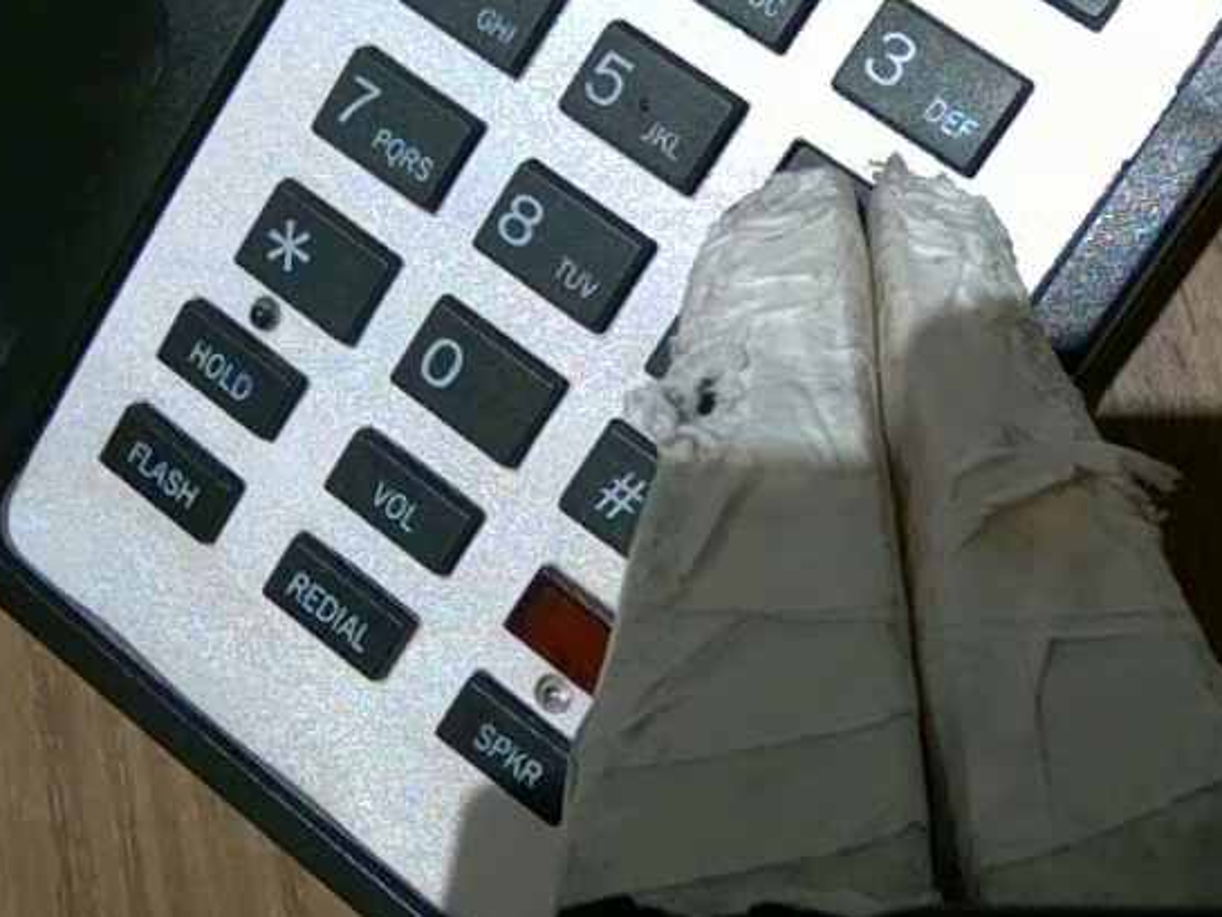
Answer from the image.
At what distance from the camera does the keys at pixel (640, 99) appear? 12.7 cm
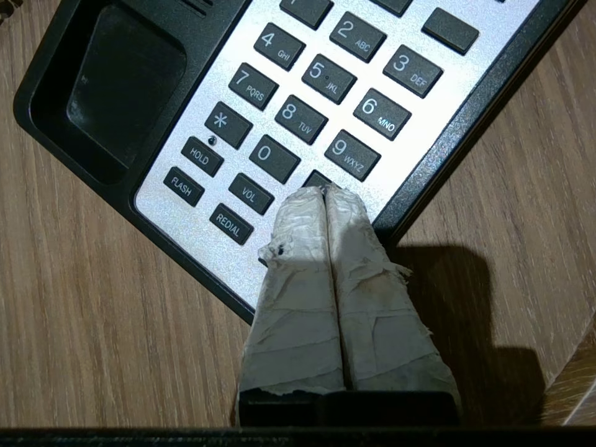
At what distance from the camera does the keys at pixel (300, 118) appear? 12.2 cm
